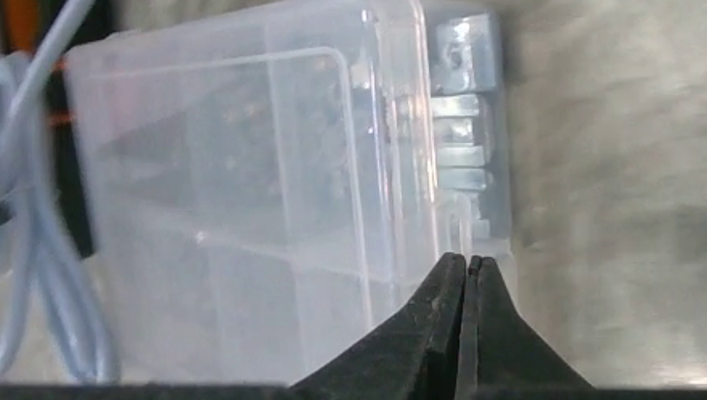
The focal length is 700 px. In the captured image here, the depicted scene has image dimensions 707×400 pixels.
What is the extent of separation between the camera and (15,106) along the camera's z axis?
13.46 inches

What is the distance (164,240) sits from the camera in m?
0.341

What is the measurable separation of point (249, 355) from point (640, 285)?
18.4cm

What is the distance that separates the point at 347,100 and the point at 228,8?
98mm

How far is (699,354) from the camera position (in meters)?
0.147

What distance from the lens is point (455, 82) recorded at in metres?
0.181

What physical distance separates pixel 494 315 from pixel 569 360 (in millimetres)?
88

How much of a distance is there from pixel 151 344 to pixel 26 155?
107 millimetres

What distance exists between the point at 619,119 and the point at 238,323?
19.5cm

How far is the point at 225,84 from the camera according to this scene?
27.2cm

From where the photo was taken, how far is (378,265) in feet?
0.712

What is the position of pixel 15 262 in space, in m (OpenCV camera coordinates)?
(-0.141, 0.026, 0.332)

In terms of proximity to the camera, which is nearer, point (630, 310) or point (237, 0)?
point (630, 310)

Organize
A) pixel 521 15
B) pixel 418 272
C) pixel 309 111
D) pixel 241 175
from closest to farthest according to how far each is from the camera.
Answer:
pixel 521 15 < pixel 418 272 < pixel 309 111 < pixel 241 175

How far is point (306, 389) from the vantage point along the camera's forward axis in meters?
0.081

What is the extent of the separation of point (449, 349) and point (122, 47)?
0.906 ft

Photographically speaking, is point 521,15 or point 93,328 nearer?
point 521,15

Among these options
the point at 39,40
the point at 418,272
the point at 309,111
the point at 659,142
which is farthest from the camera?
the point at 39,40

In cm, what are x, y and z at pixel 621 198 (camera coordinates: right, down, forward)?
(6.3, 0.0, 15.6)

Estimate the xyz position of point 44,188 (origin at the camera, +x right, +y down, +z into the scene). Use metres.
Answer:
(-0.133, -0.005, 0.340)

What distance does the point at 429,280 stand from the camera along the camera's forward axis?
0.407 feet

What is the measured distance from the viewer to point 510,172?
183 millimetres

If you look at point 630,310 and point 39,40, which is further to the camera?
point 39,40
